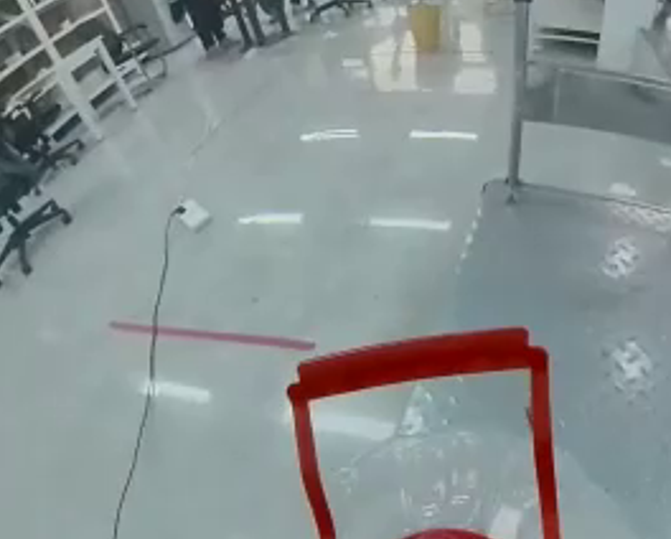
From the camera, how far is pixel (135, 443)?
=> 104.4 centimeters
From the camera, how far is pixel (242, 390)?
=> 104.7 centimeters
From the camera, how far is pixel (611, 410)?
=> 52.4 centimeters
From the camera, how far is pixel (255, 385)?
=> 104.4 centimeters
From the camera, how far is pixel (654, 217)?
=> 81.4 centimeters
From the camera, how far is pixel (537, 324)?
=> 69.4 centimeters
